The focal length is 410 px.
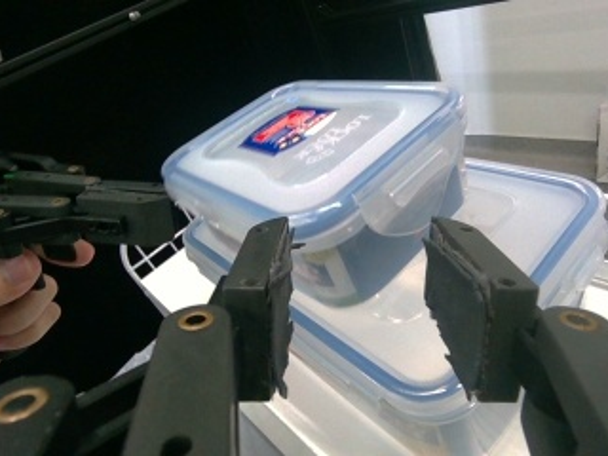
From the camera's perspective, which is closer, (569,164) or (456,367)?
(456,367)

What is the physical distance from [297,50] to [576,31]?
908 millimetres

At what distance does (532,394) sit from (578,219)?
0.12 m

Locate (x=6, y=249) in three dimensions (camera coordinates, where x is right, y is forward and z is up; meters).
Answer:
(-0.121, 0.174, -0.009)

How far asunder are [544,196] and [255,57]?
1245 mm

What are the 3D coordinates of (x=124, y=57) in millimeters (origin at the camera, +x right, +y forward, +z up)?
(-448, 1051, 426)

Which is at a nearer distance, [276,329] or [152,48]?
[276,329]

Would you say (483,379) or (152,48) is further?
(152,48)

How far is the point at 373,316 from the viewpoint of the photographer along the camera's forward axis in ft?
0.50

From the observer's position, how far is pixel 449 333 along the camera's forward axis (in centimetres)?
8.8

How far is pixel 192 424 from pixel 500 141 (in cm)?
190.8

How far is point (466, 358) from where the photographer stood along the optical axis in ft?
0.26

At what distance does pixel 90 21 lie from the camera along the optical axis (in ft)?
3.27

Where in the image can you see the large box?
(510, 247)

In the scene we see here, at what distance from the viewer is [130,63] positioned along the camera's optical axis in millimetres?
1066

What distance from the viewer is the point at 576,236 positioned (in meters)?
0.15

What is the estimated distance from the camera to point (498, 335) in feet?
0.23

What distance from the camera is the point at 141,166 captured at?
3.807 feet
